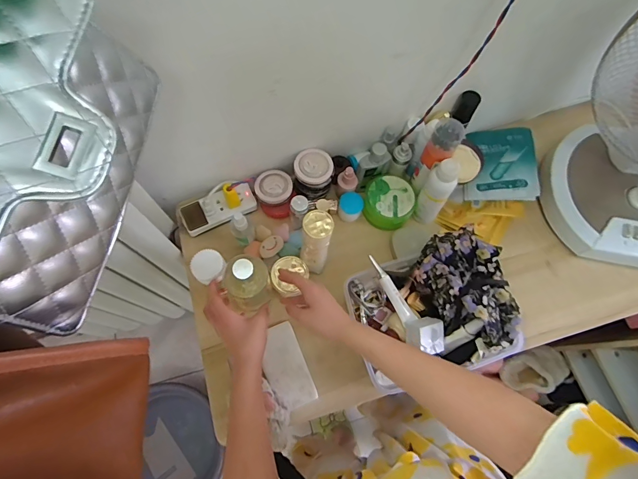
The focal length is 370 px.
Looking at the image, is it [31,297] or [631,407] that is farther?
[631,407]

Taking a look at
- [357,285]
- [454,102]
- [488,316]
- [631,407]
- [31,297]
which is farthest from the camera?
[631,407]

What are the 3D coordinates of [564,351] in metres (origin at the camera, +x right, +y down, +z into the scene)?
(0.858, 0.392, 1.294)

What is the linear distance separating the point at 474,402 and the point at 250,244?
456mm

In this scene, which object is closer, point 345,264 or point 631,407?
point 345,264

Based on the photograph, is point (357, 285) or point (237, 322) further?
point (357, 285)

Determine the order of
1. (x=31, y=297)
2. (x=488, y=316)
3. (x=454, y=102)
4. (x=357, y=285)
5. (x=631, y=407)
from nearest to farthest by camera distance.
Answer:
1. (x=31, y=297)
2. (x=488, y=316)
3. (x=357, y=285)
4. (x=454, y=102)
5. (x=631, y=407)

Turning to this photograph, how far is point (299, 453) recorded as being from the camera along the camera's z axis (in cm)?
85.5

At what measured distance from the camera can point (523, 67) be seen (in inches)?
27.88

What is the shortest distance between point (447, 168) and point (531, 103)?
1.126 ft

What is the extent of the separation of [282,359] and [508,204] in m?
0.521

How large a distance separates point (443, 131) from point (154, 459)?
1.311 meters

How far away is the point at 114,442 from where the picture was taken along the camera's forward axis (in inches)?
9.10

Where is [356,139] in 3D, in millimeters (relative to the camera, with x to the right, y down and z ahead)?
(75, -196, 727)

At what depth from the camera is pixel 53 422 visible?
206mm

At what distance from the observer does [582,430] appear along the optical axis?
11.08 inches

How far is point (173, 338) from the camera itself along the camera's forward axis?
56.80 inches

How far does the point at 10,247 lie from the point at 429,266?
1.709 ft

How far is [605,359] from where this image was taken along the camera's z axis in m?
1.151

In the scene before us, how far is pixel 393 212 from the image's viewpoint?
27.52 inches

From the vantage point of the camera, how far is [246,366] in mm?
456

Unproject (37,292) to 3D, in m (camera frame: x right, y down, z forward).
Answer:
(-0.177, 0.034, 0.230)

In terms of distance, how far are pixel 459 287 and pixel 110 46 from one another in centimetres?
52.4
